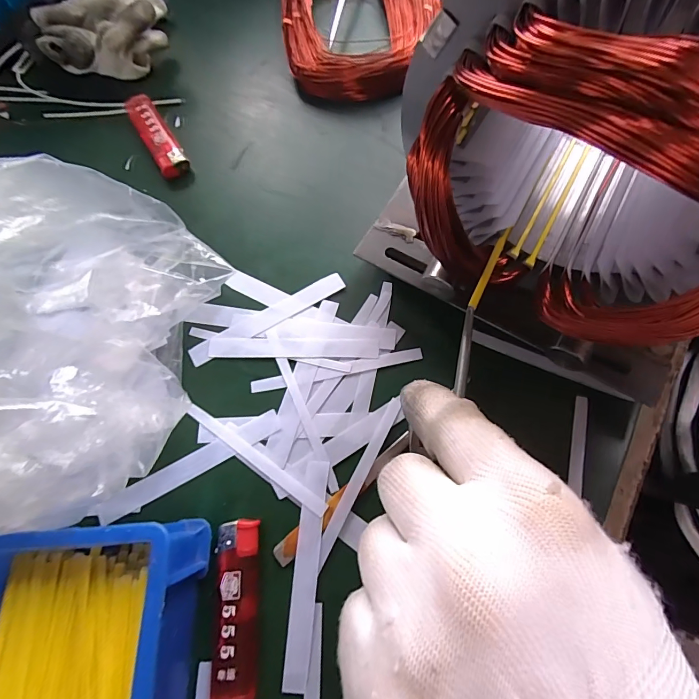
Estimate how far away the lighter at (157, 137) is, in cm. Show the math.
Opposite edges: (133, 96), (180, 177)
Physical size ~ 7.4 cm
Size in pixels = sqrt((180 - 133)**2 + (177 - 96)**2) = 94 px
Focal length ~ 390 px
Depth = focal length * physical size / size in pixels = 390 * 7.4 / 94 = 30.7 cm
